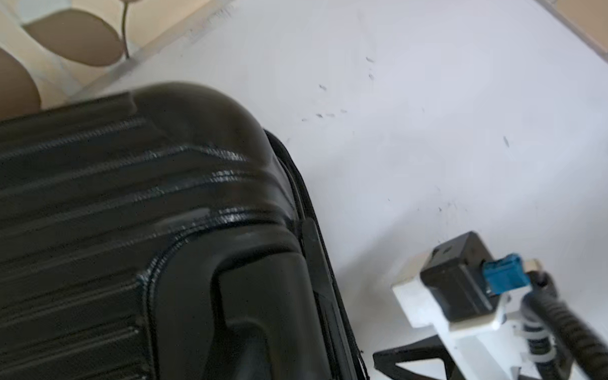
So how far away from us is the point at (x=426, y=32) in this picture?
The camera is 45 cm from the point at (x=426, y=32).
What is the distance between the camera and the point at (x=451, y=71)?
That's 42 cm.
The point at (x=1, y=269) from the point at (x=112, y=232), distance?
Somewhere around 6 cm.
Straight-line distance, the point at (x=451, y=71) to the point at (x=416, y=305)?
Just about 34 cm.
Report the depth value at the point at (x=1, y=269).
Looks like 19 cm.
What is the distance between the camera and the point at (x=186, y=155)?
Estimated at 20 cm.
